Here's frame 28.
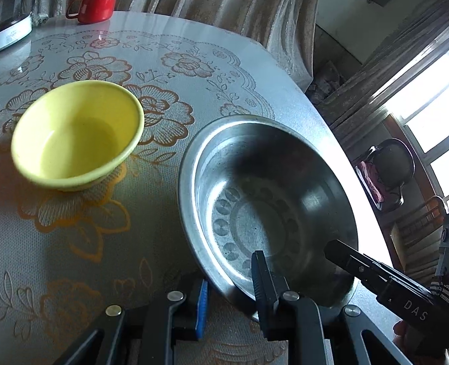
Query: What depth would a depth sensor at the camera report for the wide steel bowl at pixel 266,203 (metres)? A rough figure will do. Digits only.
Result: 0.19
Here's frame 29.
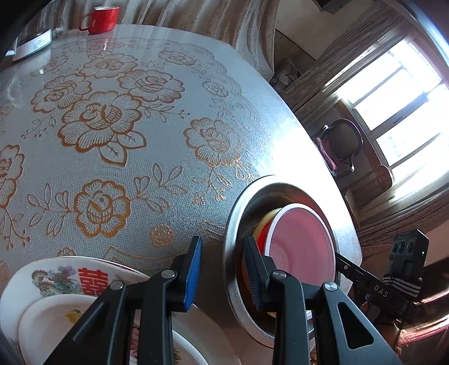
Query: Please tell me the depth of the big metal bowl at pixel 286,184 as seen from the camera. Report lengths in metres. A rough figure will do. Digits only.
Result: 0.17
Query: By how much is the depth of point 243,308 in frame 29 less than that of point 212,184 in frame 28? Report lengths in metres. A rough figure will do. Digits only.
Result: 0.08
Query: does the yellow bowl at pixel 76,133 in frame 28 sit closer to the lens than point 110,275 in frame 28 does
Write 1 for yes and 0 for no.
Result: 0
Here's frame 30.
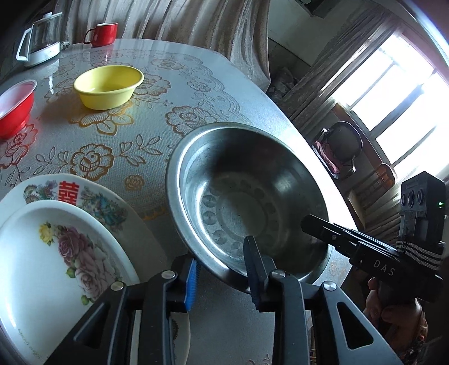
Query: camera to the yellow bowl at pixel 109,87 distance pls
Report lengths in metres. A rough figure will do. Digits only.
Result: 0.21
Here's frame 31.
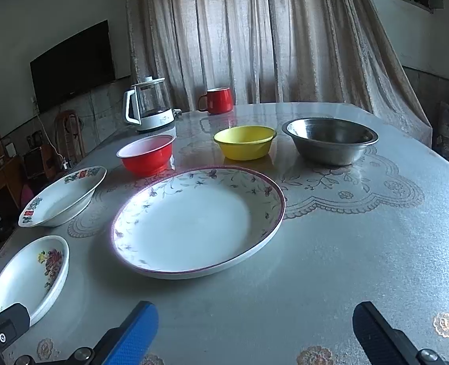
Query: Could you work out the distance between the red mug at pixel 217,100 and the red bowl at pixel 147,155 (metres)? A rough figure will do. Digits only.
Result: 0.48
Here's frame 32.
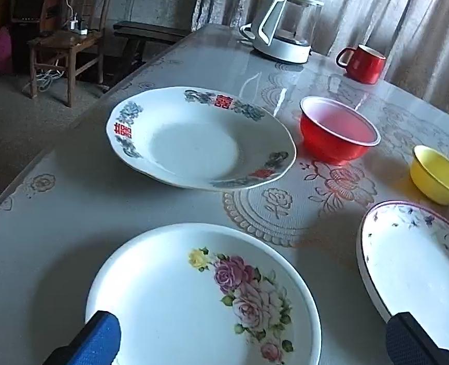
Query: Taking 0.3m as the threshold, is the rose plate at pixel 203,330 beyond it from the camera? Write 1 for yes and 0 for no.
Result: 0
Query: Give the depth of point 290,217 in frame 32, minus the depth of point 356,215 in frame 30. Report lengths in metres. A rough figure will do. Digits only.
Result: -1.07
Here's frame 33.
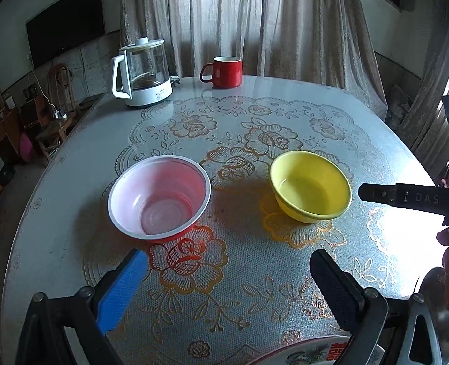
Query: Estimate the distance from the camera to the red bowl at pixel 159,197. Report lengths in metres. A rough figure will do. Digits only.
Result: 0.26
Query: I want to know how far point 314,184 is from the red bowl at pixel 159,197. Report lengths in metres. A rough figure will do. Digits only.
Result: 0.23
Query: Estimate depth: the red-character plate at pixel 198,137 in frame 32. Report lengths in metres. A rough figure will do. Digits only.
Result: 0.37
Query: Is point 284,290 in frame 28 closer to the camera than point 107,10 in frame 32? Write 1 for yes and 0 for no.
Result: 1
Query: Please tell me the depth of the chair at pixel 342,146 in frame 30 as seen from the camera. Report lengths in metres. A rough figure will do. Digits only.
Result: 1.62
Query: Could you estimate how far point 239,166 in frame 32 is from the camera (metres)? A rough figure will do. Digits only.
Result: 0.34
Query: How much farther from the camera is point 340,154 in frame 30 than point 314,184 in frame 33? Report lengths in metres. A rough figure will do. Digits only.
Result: 1.40
